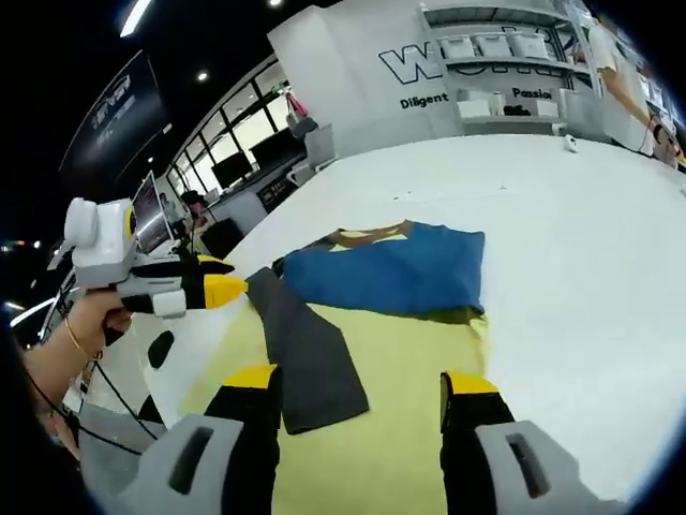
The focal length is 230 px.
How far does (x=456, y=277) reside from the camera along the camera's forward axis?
0.23 meters

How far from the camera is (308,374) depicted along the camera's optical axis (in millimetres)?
213

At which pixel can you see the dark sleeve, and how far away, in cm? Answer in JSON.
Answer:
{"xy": [306, 359], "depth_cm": 22.8}

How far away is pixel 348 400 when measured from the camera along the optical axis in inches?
7.10

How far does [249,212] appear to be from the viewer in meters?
2.10

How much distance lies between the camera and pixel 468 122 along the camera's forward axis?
1400 mm

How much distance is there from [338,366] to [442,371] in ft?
0.33

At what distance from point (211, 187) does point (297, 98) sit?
11.761 feet

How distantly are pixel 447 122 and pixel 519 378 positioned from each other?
103.96 inches

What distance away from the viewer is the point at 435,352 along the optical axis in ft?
0.62

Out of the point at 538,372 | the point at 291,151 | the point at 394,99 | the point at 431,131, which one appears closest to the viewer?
the point at 538,372

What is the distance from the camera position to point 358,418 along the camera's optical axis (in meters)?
0.17

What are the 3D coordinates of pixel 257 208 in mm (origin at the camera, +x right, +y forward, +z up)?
(-983, 2033, 598)

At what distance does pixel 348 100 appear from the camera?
2.01 meters

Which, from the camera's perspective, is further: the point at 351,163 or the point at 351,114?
the point at 351,114

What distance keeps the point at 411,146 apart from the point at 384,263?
75.8 centimetres

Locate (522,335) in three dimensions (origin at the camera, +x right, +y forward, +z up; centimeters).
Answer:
(15.5, 16.3, -6.2)

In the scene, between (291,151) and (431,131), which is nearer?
(431,131)
